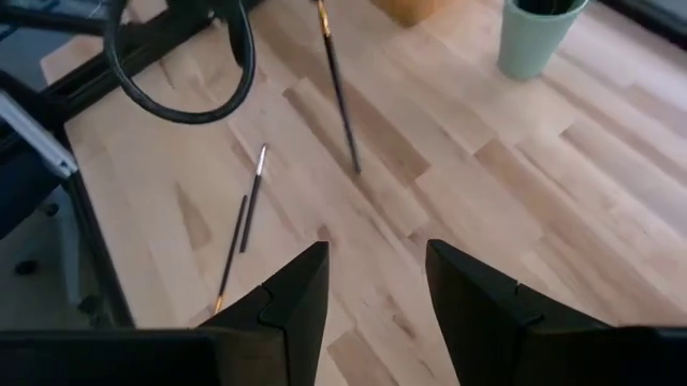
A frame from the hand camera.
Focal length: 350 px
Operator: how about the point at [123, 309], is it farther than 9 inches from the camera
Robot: Yes
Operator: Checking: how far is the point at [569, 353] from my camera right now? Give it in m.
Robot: 0.047 meters
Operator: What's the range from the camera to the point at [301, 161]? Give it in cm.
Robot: 45.8 centimeters
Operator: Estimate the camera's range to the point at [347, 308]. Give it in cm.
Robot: 37.6 centimeters
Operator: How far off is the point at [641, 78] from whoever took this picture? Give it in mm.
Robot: 408 millimeters
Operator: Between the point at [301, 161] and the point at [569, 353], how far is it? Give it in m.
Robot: 0.426 meters
